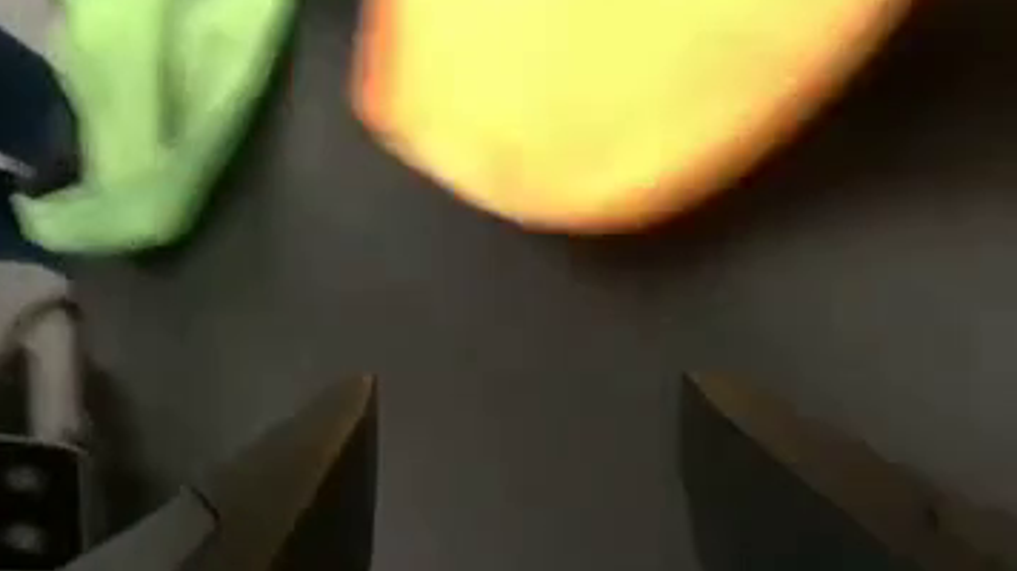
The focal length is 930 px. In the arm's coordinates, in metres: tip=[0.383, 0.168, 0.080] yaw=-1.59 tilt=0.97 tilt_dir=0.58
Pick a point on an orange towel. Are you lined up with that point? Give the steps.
Orange towel: pixel (561, 72)
Where the gripper would land, going straight down: (787, 489)
Offset right in the picture ≈ -0.022 m
Offset up in the picture ≈ 0.080 m
Picture right, in the arm's axes = (cos(yaw), sin(yaw)) = (cos(-1.59), sin(-1.59)) = (-0.019, -1.000)
Picture up, in the arm's axes = (-sin(yaw), cos(yaw)) = (1.000, -0.019)
Move = offset right * picture right + offset up * picture up = -0.022 * (-0.019, -1.000) + 0.080 * (1.000, -0.019) = (0.080, 0.020) m
Goal = tip + move = (0.383, 0.168) + (0.080, 0.020) = (0.463, 0.188) m
Distance to move = sqrt(0.080^2 + 0.020^2) = 0.082 m
Lined up (within 0.02 m)? 0.082 >= 0.02, so no
